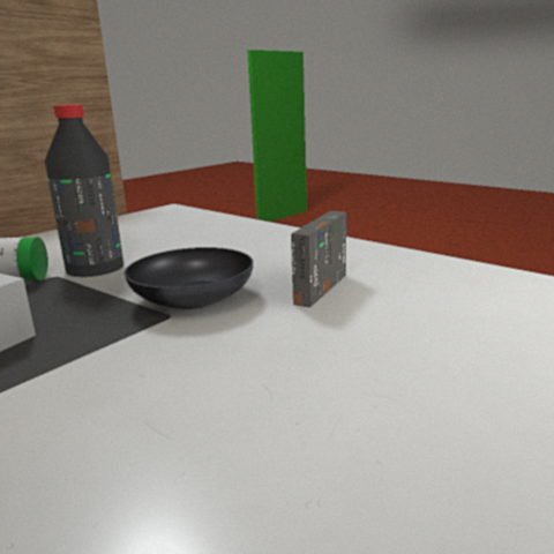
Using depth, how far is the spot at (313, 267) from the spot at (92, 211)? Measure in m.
0.273 m.

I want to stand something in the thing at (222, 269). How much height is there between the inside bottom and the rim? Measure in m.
0.031 m.

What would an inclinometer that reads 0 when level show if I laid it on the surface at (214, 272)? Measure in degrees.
36°.

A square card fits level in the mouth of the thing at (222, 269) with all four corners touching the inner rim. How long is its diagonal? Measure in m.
0.125 m.

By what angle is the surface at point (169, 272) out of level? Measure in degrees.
42°.

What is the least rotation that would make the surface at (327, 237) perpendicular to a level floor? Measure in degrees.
0°.

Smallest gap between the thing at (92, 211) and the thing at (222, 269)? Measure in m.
0.082 m.

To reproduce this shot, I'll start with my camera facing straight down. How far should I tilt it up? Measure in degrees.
70°.

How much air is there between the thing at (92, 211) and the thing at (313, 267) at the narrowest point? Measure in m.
0.246 m.

